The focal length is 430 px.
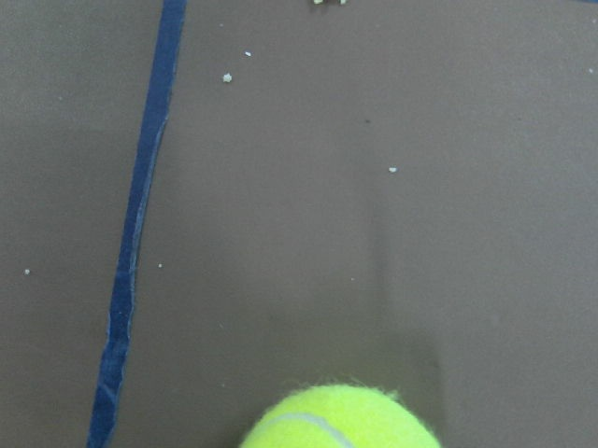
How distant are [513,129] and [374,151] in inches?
2.15

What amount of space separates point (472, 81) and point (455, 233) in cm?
6.1

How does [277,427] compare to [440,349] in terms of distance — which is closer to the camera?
[277,427]

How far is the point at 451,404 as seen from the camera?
158mm

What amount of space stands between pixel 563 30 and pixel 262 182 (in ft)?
0.441

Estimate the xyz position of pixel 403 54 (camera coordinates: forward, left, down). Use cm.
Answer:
(17.3, -4.1, -6.9)

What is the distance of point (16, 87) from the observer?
0.178 meters

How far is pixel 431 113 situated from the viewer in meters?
0.170

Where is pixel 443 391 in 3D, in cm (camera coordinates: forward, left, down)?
(15.8, -5.2, 6.0)

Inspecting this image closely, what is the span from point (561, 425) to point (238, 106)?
169 mm

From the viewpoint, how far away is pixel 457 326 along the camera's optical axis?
161mm

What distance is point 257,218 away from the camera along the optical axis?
168 mm

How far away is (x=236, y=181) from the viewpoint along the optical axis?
0.170 meters

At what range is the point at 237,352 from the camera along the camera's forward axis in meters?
0.163

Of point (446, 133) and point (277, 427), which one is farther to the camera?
point (446, 133)

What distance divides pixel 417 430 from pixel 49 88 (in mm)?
192

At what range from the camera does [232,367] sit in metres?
0.162

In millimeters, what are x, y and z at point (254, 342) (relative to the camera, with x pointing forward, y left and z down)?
(163, 17, 43)

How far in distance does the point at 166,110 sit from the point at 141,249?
56 mm

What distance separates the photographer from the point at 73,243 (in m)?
0.170

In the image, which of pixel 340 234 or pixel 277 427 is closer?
pixel 277 427
